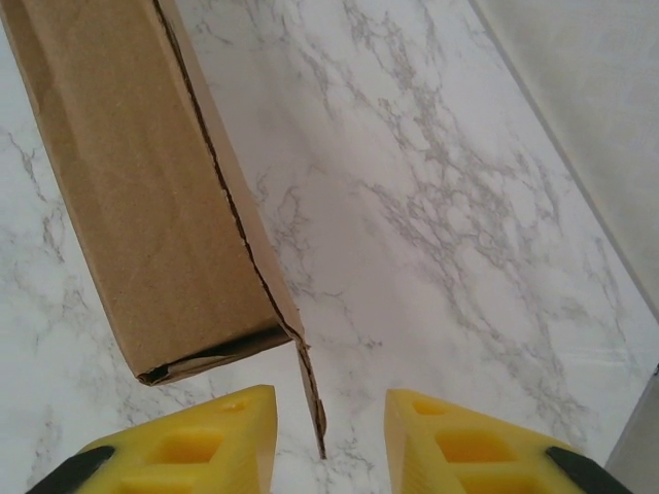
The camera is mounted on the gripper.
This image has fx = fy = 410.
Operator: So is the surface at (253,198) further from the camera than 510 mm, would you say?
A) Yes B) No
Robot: B
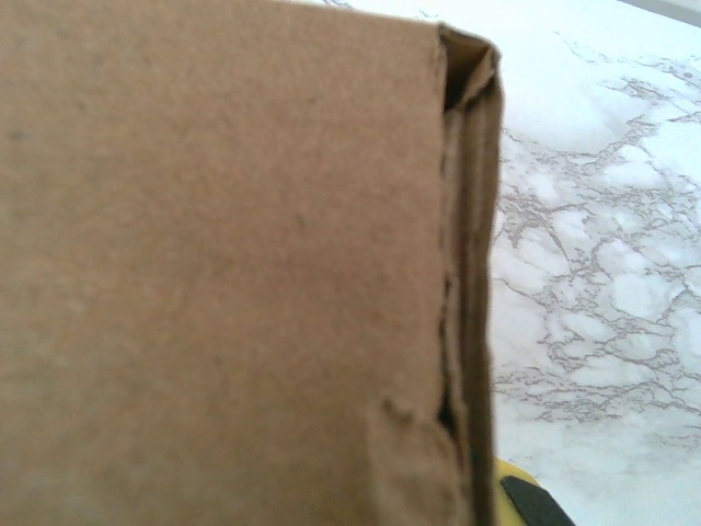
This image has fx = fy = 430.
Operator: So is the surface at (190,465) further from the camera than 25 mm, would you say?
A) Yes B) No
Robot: A
